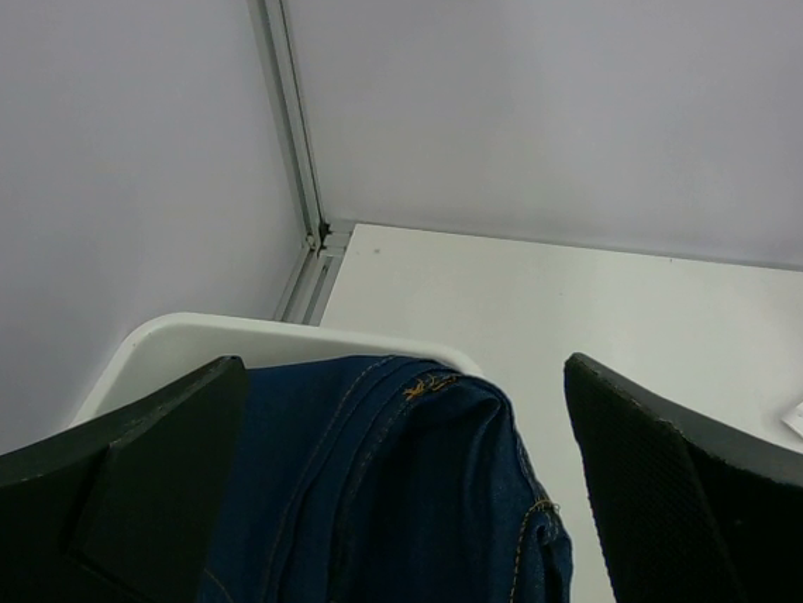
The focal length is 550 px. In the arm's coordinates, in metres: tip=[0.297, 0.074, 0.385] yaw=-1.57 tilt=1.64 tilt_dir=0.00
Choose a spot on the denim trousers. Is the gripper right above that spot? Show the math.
Denim trousers: at (386, 509)
Spot straight below the gripper: (415, 579)
Gap right in the picture ≈ -0.015 m
Gap up in the picture ≈ 0.035 m
Picture right, in the arm's axes = (cos(yaw), sin(yaw)) = (cos(-1.57), sin(-1.57)) = (0.001, -1.000)
Picture up, in the arm's axes = (-sin(yaw), cos(yaw)) = (1.000, 0.001)
Move = gap right × picture right + gap up × picture up = -0.015 × (0.001, -1.000) + 0.035 × (1.000, 0.001) = (0.035, 0.015) m
New position = tip + move = (0.297, 0.074) + (0.035, 0.015) = (0.332, 0.089) m
Distance to move = √(0.035² + 0.015²) = 0.038 m
Lined up (within 0.02 m)? 0.038 ≥ 0.02, so no
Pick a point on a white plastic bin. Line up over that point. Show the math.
White plastic bin: at (168, 347)
Spot straight below the gripper: (415, 579)
Gap right in the picture ≈ -0.193 m
Gap up in the picture ≈ 0.180 m
Picture right, in the arm's axes = (cos(yaw), sin(yaw)) = (cos(-1.57), sin(-1.57)) = (0.001, -1.000)
Picture up, in the arm's axes = (-sin(yaw), cos(yaw)) = (1.000, 0.001)
Move = gap right × picture right + gap up × picture up = -0.193 × (0.001, -1.000) + 0.180 × (1.000, 0.001) = (0.180, 0.193) m
New position = tip + move = (0.297, 0.074) + (0.180, 0.193) = (0.477, 0.267) m
Distance to move = √(0.180² + 0.193²) = 0.264 m
Lined up before the move (within 0.02 m)? 0.264 ≥ 0.02, so no
